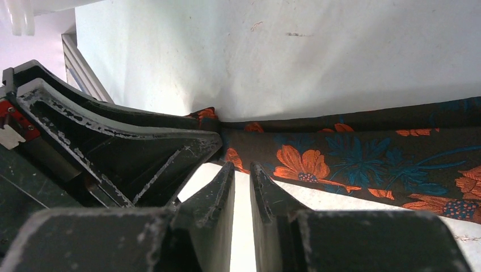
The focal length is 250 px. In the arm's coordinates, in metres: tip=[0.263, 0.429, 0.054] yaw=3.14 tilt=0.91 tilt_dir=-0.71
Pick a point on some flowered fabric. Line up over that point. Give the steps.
Flowered fabric: pixel (395, 157)
Going straight down, the gripper lands at: (272, 151)
Offset right in the image ≈ 0.073 m
Offset up in the image ≈ 0.018 m, after correcting for the viewing angle (in raw pixels, the point is below the landing spot)
Image right, in the arm's axes = (cos(yaw), sin(yaw)) = (cos(3.14), sin(3.14)) = (-1.000, 0.002)
Image up, in the arm's axes = (-sin(yaw), cos(yaw)) = (-0.002, -1.000)
Move = offset right · image right + offset up · image up = 0.073 · (-1.000, 0.002) + 0.018 · (-0.002, -1.000) = (-0.073, -0.018) m
Goal = tip + move = (0.263, 0.429) + (-0.073, -0.018) = (0.190, 0.411) m
Distance to move = √((-0.073)² + (-0.018)²) = 0.075 m
Lined up to begin with (within 0.02 m)? 0.075 ≥ 0.02, so no
